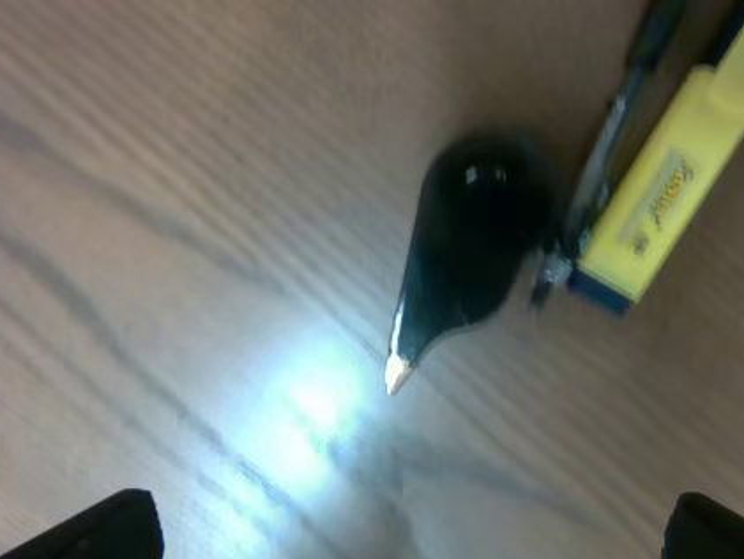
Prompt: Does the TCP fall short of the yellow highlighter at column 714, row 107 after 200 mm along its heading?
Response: Nope.

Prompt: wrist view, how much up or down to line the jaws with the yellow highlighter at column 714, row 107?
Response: 53 mm up.

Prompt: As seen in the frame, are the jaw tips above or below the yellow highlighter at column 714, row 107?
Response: Below.

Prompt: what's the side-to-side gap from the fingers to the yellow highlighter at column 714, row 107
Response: 98 mm right.

